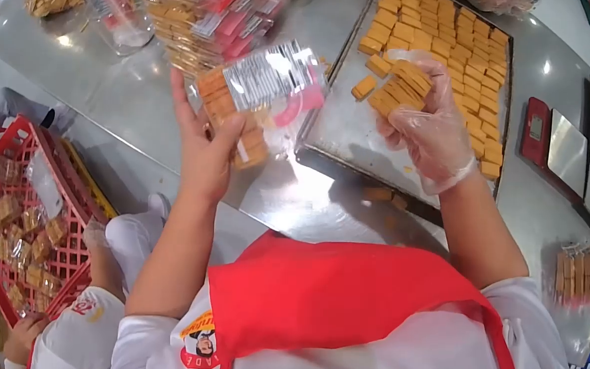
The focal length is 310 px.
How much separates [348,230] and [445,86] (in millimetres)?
240

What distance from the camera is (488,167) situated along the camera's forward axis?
0.41m

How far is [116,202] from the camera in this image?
46.24 inches

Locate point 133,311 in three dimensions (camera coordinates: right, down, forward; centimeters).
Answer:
(-19.6, 15.6, 31.4)

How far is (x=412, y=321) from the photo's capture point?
0.683ft

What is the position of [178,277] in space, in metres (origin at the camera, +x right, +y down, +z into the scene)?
(-0.127, 0.102, 0.309)

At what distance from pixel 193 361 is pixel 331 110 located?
0.36 m

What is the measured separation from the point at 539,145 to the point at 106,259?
1.03m

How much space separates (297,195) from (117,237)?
638 millimetres

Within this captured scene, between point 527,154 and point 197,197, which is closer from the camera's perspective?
point 197,197

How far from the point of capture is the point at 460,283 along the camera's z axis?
234mm

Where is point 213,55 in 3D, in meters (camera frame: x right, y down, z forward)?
(-0.105, -0.167, 0.364)

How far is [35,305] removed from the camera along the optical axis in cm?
75.4

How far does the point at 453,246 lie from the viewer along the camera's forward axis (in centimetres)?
30.7

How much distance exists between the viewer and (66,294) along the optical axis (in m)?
0.72

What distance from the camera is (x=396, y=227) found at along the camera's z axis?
42.4 centimetres

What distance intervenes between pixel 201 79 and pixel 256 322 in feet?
0.77

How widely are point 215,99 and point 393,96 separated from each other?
0.17 m

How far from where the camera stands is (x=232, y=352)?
7.98 inches
